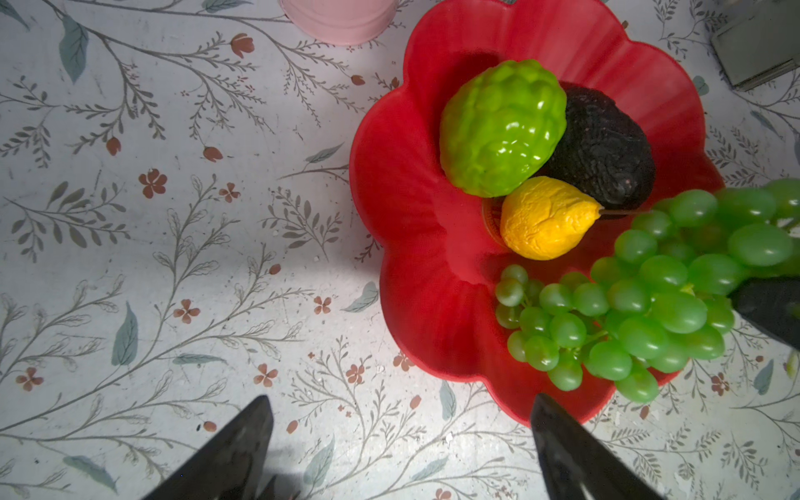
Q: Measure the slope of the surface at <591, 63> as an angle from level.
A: Roughly 54 degrees.
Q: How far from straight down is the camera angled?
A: Roughly 10 degrees.
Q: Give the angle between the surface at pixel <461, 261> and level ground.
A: Roughly 1 degree.
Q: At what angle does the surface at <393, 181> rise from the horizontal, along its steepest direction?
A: Roughly 45 degrees.
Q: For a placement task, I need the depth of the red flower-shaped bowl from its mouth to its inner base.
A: Roughly 2 in.
